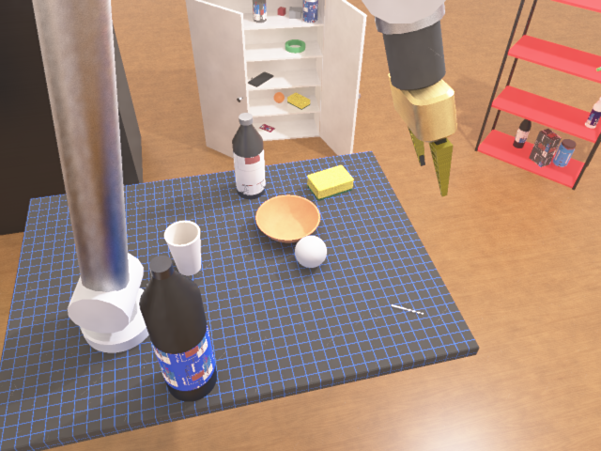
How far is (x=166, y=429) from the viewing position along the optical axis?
1.808 m

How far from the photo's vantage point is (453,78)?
3.514 metres

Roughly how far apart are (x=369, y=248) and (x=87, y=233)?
1.965 ft

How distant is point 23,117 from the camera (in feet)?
6.772

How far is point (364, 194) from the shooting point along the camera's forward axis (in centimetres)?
126.5

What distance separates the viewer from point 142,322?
3.139 ft

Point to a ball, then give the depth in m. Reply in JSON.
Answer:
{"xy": [310, 251], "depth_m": 1.053}

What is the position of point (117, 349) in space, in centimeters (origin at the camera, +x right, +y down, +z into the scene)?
(-33.1, 22.4, 94.1)

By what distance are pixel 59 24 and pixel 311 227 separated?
71.0 cm

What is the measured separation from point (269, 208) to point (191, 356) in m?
0.469

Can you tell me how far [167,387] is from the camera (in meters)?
0.899

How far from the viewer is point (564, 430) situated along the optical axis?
1.822 m

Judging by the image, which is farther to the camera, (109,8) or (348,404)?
(348,404)

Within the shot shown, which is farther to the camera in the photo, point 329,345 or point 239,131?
point 239,131

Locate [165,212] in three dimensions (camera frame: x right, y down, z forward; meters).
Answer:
(-0.314, -0.030, 1.211)

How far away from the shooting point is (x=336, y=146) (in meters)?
2.876

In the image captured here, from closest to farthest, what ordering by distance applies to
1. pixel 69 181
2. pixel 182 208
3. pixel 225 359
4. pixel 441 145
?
pixel 441 145 → pixel 69 181 → pixel 225 359 → pixel 182 208

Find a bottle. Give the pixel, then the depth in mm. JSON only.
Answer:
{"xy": [249, 159], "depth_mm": 1160}

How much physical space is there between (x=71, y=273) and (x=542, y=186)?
243.2cm
